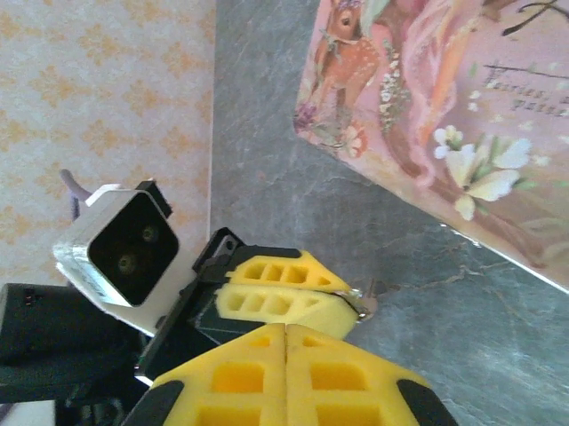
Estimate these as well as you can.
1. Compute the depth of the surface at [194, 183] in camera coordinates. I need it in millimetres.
668 millimetres.
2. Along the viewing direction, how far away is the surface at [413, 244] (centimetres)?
24.9 centimetres.
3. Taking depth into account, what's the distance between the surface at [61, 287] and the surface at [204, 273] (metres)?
0.102 metres.
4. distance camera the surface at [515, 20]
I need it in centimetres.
11.2 centimetres.
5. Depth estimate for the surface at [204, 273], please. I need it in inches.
7.4 inches.
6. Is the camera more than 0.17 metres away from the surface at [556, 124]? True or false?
False.
